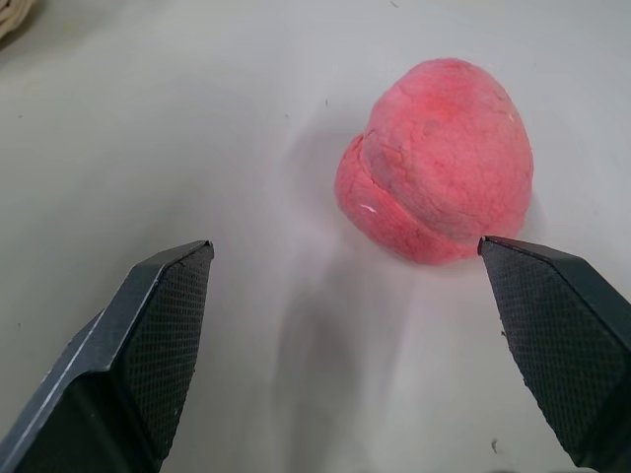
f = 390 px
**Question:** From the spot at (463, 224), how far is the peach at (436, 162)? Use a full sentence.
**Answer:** The spot at (463, 224) and the peach at (436, 162) are 2.3 cm apart.

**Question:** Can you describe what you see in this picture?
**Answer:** A rounded, pinkish-red lump sits on a pale surface near my two dark gripper fingers, with the edge of a tan, woven-looking object in the top-left corner.

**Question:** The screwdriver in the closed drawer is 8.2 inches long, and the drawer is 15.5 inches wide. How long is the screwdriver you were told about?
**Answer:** 8.2 inches

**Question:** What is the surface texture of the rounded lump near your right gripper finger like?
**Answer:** Wrinkled, with fine cracks and creases

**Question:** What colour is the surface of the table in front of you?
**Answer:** White or light grey

